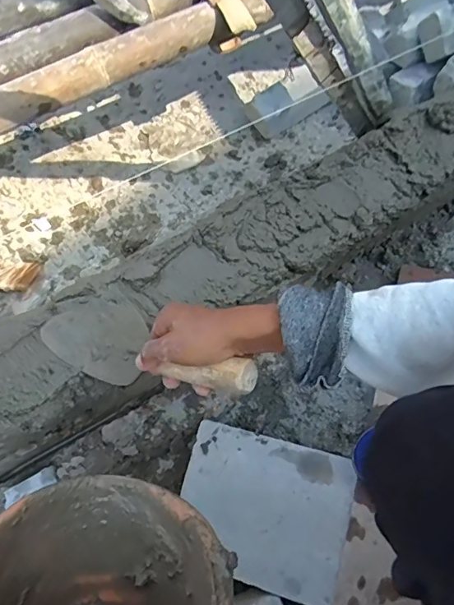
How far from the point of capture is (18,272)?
2.672 feet

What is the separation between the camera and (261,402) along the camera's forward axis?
76.4 centimetres

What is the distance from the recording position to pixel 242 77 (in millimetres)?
1058

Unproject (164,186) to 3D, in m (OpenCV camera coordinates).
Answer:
(-0.131, -0.246, 0.973)

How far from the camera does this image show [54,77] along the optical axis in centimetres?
68.7

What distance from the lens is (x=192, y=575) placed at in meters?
0.455

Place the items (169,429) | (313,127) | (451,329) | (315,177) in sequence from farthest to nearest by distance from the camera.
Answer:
(313,127) > (169,429) > (315,177) > (451,329)

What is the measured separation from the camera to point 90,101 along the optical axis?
106.4 cm

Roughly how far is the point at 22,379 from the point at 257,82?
838 millimetres

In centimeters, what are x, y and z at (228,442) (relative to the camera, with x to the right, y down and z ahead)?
(0.2, 21.7, 70.3)

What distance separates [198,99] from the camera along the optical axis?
3.497 feet

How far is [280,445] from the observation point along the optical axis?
685mm

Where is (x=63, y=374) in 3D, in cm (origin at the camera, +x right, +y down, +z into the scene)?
(-20.2, 8.9, 56.5)

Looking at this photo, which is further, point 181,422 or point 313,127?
point 313,127

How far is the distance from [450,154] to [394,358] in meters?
0.410

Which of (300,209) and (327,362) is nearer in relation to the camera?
(327,362)

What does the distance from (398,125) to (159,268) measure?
0.400 metres

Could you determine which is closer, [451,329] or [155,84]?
[451,329]

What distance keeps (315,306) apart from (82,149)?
790 mm

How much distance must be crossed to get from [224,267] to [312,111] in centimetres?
56.8

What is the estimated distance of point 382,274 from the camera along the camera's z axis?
0.747 meters

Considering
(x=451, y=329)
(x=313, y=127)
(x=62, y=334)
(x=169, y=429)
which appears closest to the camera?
(x=451, y=329)

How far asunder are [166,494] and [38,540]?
14.0 centimetres
